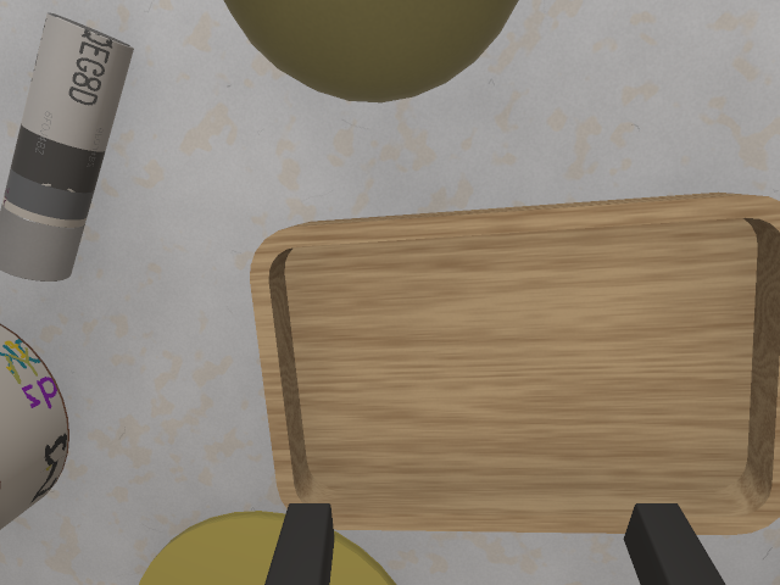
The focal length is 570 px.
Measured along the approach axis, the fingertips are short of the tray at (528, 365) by 5.1 centimetres.
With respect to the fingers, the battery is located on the left.
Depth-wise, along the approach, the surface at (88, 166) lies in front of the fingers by 7.6 centimetres.
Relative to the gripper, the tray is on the right.
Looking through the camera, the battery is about 15.0 centimetres away.
